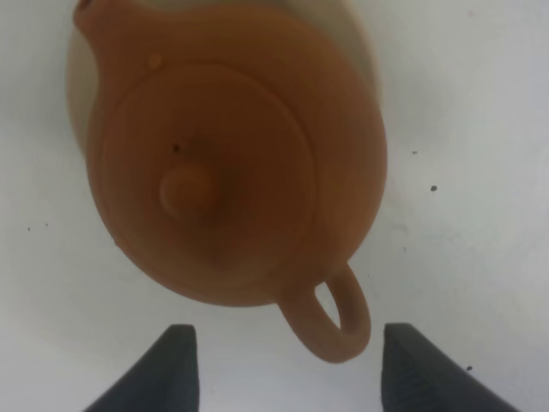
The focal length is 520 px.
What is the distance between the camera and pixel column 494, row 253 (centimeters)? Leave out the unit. 19.0
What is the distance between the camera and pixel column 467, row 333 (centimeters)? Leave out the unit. 20.6
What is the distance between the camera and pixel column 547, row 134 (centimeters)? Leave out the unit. 16.9
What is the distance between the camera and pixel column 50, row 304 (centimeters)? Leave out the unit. 22.2
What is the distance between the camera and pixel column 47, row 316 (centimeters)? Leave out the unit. 22.6
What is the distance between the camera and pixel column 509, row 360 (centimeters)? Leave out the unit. 20.8
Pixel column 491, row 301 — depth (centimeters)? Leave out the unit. 19.8
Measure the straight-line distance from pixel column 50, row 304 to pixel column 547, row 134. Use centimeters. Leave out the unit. 20.0
